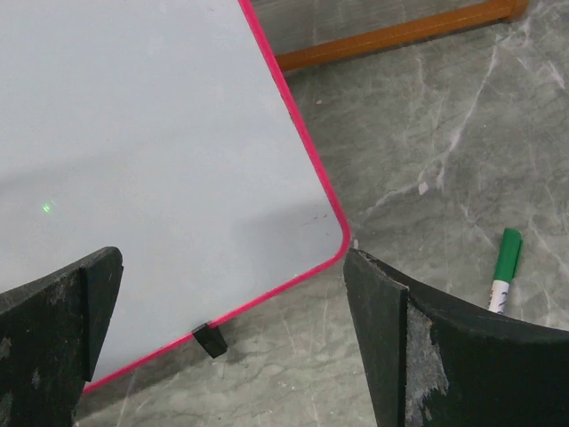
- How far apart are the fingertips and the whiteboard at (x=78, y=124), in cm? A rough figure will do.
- 13 centimeters
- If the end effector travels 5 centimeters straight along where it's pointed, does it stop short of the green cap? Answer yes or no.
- Yes
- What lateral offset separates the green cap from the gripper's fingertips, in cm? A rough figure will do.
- Right by 20 centimeters
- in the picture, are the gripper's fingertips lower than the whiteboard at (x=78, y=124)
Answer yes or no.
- Yes
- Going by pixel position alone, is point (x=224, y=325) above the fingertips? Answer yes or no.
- No
